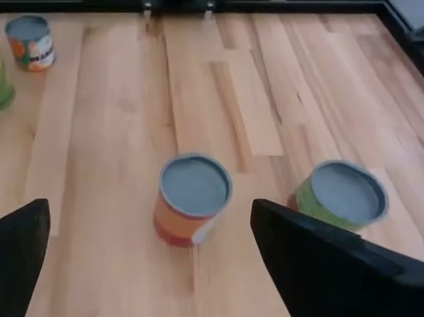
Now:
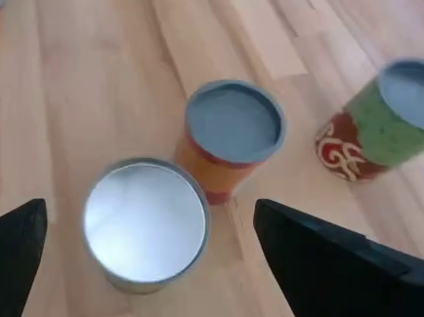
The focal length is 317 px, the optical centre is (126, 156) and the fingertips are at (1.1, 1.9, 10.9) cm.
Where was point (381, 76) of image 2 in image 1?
[315, 171]
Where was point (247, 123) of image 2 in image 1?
[206, 188]
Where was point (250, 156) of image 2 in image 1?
[205, 212]
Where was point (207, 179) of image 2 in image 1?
[171, 226]
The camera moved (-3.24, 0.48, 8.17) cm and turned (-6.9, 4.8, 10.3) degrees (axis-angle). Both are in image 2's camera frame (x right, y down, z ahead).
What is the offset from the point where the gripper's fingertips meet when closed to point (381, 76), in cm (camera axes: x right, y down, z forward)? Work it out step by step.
Same point in image 1: (315, 171)
Lens distortion: small
With the camera's turn undone = (315, 171) rotated by (6.9, -4.8, -10.3) degrees = (278, 103)
Disparity in x = 278 − 381 = -103 px
Pixels from centre = 278 − 126 = 152 px
Depth = (focal length × move right − pixels from centre × move ahead) / disparity = (317 × (-3.24) − 152 × 8.17) / (-103) = (-1027.08 − 1241.84) / (-103) = -2268.92 / (-103) = 22.0 cm
Right of the camera ≈ 17.9 cm
Down from the camera ≈ -5.7 cm
From the fingertips = (right, down, depth) − fingertips = (17.9, -5.7, 22.0) − (1.1, 1.9, 10.9) = (16.8, -7.6, 11.1) cm
Between the fingers? no
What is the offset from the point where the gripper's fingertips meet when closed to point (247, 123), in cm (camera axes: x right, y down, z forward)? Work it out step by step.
Same point in image 1: (206, 188)
Lens distortion: small
With the camera's turn undone = (206, 188) rotated by (6.9, -4.8, -10.3) degrees = (179, 138)
Disparity in x = 179 − 247 = -68 px
Pixels from centre = 179 − 126 = 53 px
Depth = (focal length × move right − pixels from centre × move ahead) / disparity = (317 × (-3.24) − 53 × 8.17) / (-68) = (-1027.08 − 433.01) / (-68) = -1460.09 / (-68) = 21.5 cm
Right of the camera = (x − centre x) × depth / focal length = (247 − 126) × 21.5 / 317 = 8.2 cm
Down from the camera = (y − centre y) × depth / focal length = (123 − 156) × 21.5 / 317 = -2.2 cm
From the fingertips = (right, down, depth) − fingertips = (8.2, -2.2, 21.5) − (1.1, 1.9, 10.9) = (7.1, -4.1, 10.6) cm
Between the fingers? no
